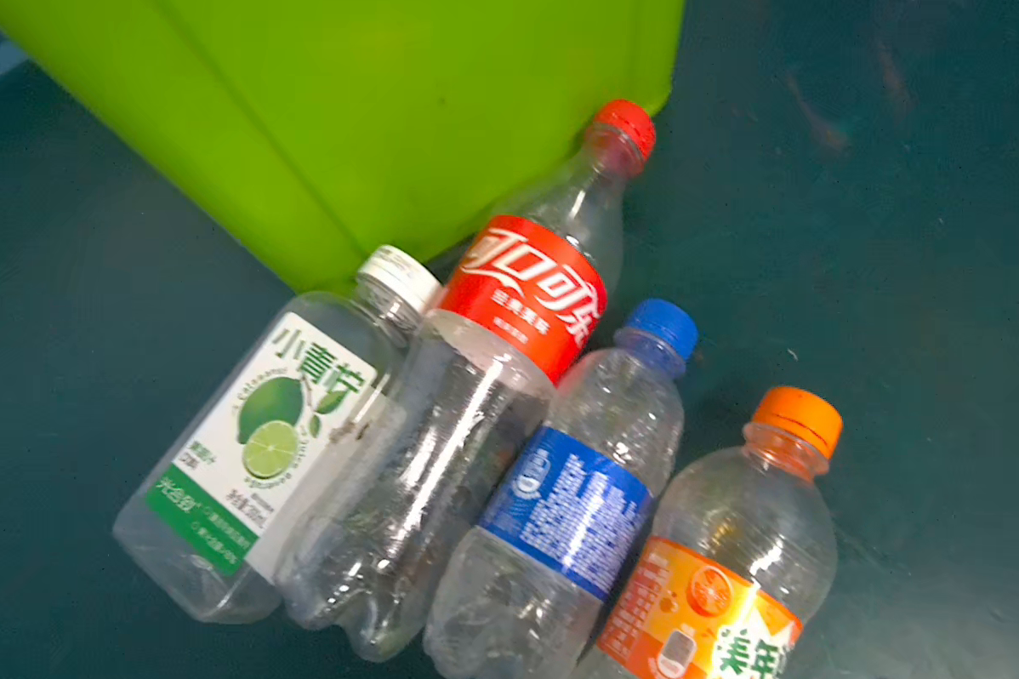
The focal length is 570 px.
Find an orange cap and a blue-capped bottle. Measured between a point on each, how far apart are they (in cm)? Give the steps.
Orange cap: at (791, 410), depth ≈ 20.7 cm
Blue-capped bottle: at (536, 566), depth ≈ 18.8 cm
Difference in the image plane ≈ 10.3 cm
Depth difference = 20.7 - 18.8 = 1.9 cm
Straight-line distance = √(difference in the image plane² + depth difference²) = √(10.3² + 1.9²) = 10.5 cm
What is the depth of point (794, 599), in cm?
17.9
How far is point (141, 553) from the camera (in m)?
0.216
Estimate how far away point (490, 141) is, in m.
0.245
